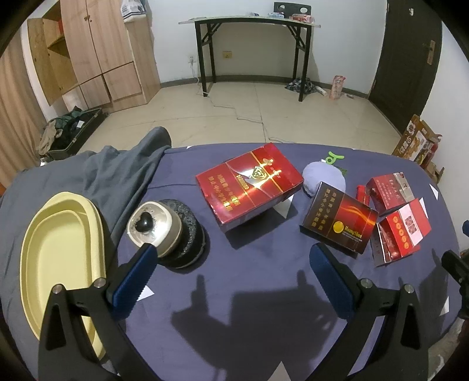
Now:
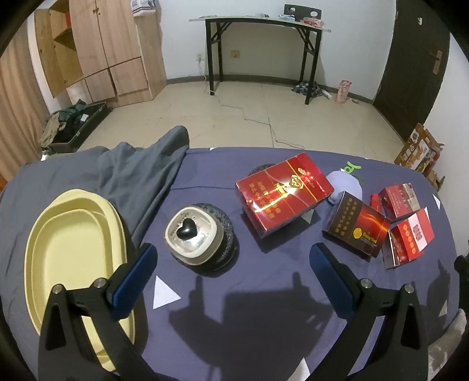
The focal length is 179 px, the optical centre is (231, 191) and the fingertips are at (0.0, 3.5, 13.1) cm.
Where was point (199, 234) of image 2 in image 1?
[156, 227]
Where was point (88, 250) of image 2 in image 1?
[74, 249]
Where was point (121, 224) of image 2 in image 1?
[100, 223]
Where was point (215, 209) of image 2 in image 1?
[177, 204]
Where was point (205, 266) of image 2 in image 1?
[168, 260]
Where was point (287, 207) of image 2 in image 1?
[248, 199]
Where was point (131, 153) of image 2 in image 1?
[114, 156]
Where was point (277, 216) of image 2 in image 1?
[235, 208]
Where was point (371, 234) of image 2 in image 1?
[355, 228]
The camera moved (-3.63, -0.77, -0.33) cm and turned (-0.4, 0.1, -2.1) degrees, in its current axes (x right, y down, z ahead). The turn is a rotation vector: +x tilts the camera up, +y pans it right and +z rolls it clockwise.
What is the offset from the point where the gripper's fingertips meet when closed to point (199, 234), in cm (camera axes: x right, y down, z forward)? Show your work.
Same point in image 1: (156, 227)
Lens distortion: too large to triangulate
Estimated depth ≈ 13.1 cm
Right of the camera ≈ -2.4 cm
Down from the camera ≈ 3.3 cm
From the fingertips = (right, down, depth) − fingertips = (-2.4, 3.3, 13.1) − (0.0, 3.5, 13.1) = (-2.4, -0.2, 0.0) cm
Between the fingers? maybe
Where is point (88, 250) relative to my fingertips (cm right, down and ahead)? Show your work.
Same point in image 1: (74, 249)
Lens distortion: too large to triangulate
Estimated depth ≈ 18.6 cm
Right of the camera ≈ -20.5 cm
Down from the camera ≈ 8.6 cm
From the fingertips = (right, down, depth) − fingertips = (-20.5, 8.6, 18.6) − (0.0, 3.5, 13.1) = (-20.5, 5.1, 5.5) cm
Between the fingers? no
